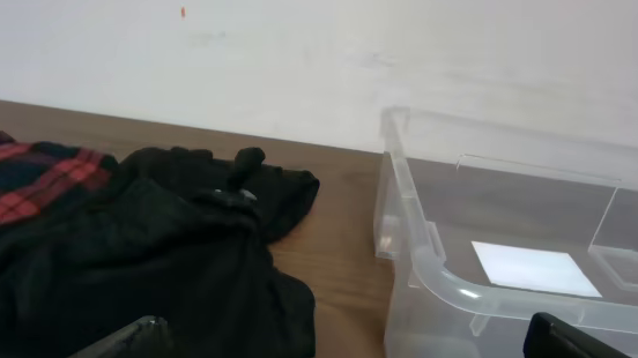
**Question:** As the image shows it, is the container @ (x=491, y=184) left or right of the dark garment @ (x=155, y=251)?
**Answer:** right

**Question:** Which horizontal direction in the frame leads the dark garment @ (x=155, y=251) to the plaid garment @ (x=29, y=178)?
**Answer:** left

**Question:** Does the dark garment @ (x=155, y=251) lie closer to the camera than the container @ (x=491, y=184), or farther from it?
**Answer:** closer

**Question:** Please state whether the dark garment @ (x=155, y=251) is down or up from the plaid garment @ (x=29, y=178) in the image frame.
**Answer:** down

